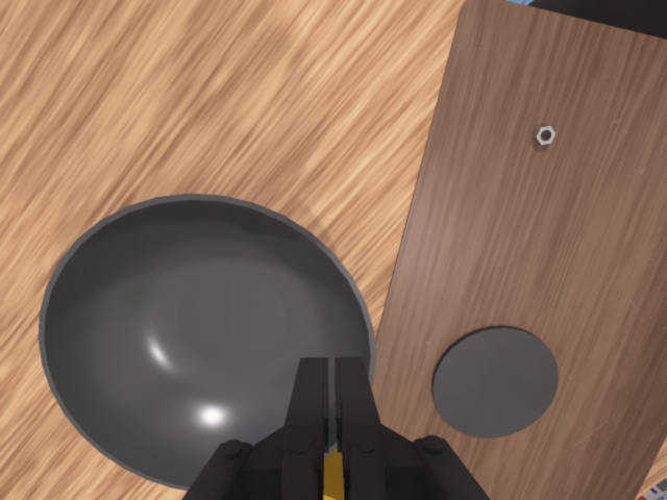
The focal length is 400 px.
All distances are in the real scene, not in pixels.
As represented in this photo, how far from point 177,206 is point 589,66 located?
0.24 metres

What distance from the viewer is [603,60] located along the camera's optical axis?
0.725ft

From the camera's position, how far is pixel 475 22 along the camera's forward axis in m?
0.21

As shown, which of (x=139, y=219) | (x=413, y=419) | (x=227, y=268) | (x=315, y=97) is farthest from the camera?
(x=413, y=419)

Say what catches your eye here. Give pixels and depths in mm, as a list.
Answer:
- bowl (193, 329): 259 mm
- nut (548, 136): 229 mm
- coaster (494, 381): 270 mm

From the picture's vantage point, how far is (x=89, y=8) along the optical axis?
8.39 inches

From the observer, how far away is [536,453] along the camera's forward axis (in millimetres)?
291

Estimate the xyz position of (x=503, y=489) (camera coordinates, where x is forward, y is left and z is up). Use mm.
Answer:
(299, -129, -181)

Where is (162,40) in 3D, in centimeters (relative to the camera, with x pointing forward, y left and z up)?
(21.8, 9.4, 11.5)

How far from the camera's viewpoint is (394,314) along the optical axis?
260 mm

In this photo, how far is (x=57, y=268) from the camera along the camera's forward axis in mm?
195

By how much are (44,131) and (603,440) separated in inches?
16.68

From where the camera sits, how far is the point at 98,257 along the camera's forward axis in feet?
0.70

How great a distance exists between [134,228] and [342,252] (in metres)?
0.12

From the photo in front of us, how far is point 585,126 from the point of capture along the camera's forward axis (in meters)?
0.23

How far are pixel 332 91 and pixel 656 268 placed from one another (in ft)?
0.76

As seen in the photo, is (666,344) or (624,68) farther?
(666,344)

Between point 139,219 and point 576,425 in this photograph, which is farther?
point 576,425
